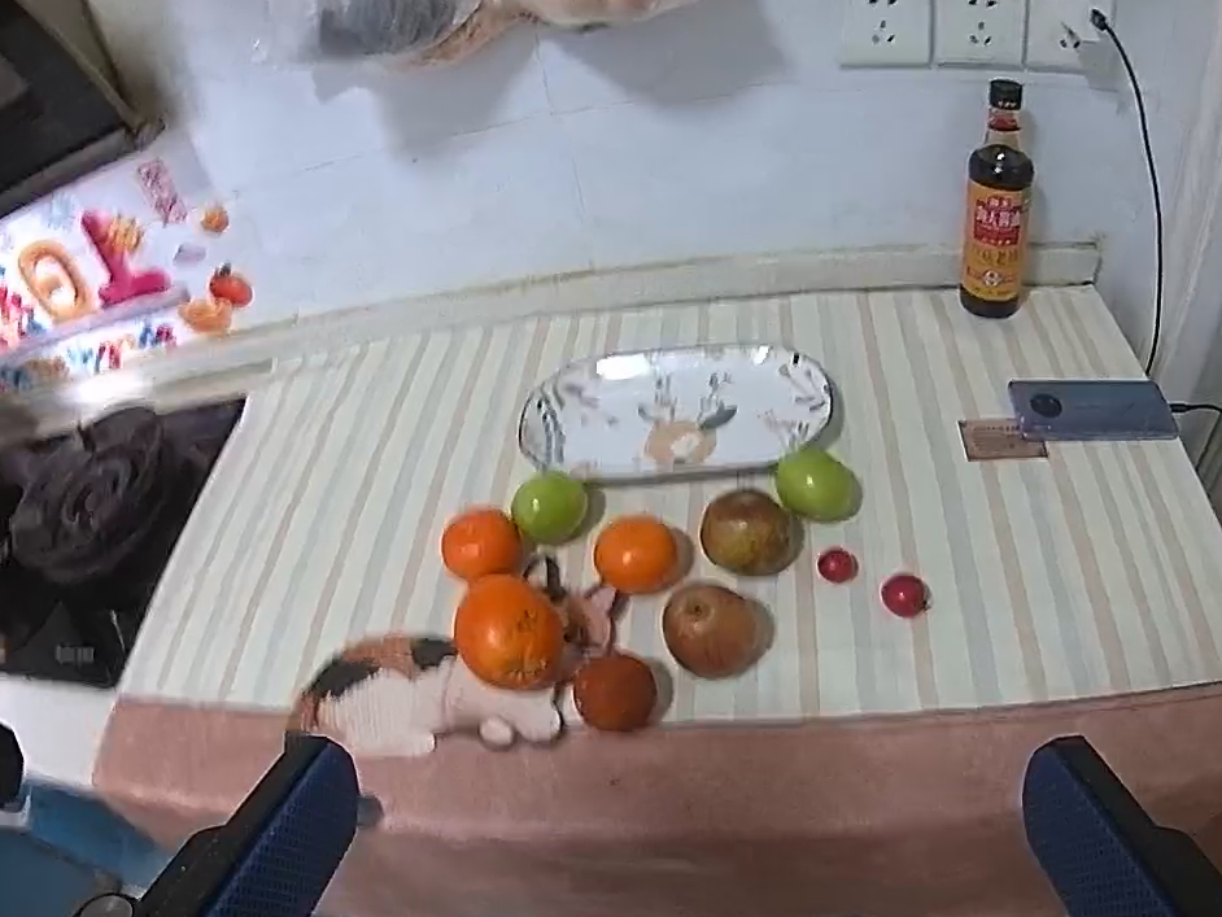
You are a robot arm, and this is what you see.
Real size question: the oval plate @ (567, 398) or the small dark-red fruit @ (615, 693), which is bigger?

the oval plate

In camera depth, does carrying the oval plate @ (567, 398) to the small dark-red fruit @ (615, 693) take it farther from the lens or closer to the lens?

closer

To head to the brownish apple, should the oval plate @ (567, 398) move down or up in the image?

down

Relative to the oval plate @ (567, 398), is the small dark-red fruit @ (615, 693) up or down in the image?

down

